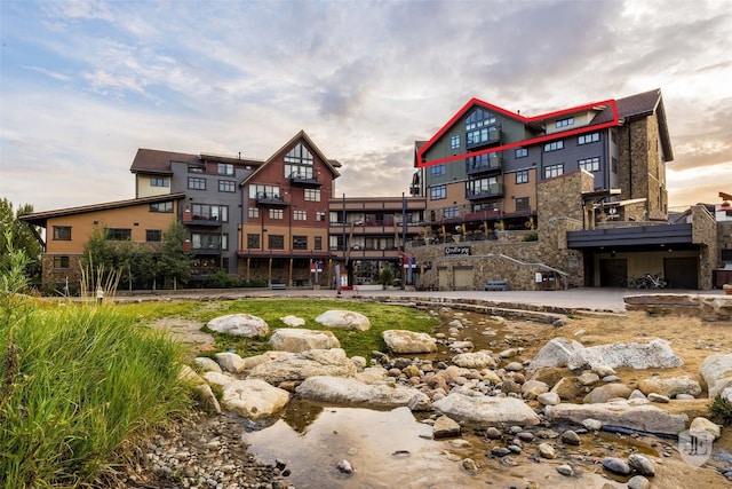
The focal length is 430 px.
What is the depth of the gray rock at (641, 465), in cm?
475.4
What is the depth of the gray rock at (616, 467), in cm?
478.5
